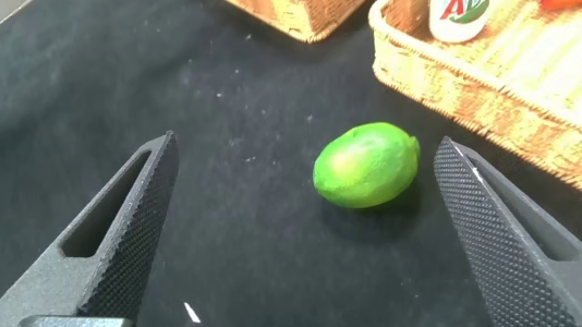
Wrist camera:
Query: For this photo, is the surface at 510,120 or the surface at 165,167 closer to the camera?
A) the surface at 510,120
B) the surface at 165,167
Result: B
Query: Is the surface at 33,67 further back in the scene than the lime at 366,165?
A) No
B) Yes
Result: B
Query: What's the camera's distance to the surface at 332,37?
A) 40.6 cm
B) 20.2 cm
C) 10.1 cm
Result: A
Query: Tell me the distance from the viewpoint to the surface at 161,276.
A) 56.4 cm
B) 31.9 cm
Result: B
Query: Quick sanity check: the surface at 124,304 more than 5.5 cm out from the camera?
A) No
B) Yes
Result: B
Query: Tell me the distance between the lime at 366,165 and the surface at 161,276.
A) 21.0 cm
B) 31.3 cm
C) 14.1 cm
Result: A
